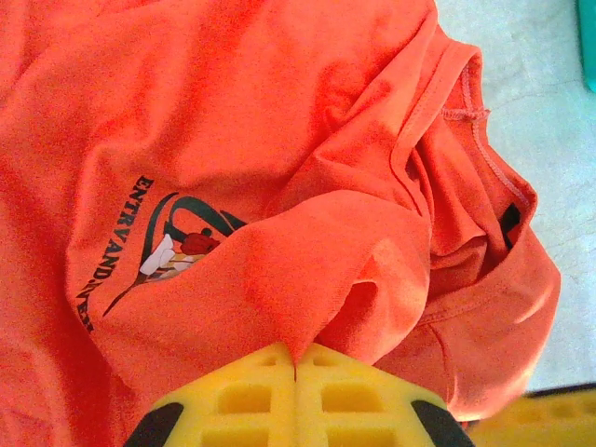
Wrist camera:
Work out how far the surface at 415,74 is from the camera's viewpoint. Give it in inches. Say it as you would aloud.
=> Seven inches
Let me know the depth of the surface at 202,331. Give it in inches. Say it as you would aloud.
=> Five inches
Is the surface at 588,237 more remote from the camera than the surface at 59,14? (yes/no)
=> Yes
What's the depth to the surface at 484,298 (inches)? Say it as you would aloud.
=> Eight inches
